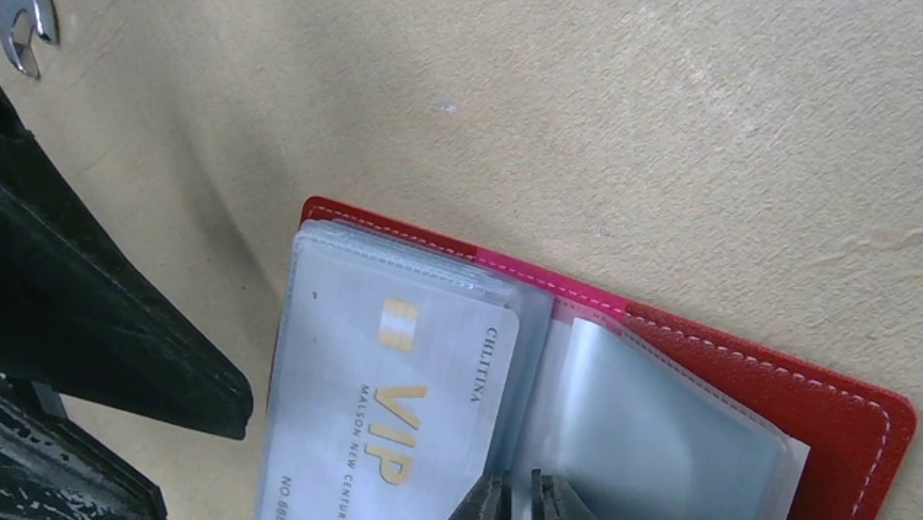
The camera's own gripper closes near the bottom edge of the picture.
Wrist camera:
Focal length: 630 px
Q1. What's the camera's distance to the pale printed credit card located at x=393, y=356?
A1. 146 mm

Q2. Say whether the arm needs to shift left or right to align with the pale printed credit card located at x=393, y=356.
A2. left

